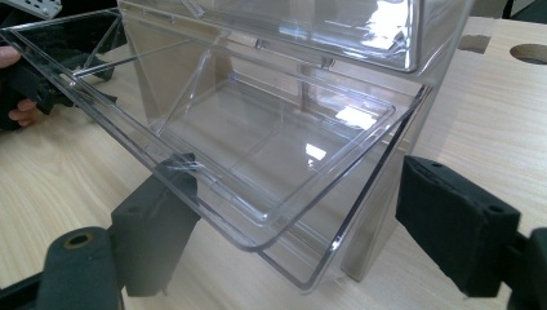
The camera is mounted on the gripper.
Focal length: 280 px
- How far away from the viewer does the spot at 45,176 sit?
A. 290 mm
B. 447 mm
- A
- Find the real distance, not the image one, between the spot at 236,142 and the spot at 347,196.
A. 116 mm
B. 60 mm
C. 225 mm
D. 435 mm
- A
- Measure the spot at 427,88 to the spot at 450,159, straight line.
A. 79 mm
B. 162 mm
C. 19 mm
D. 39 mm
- B
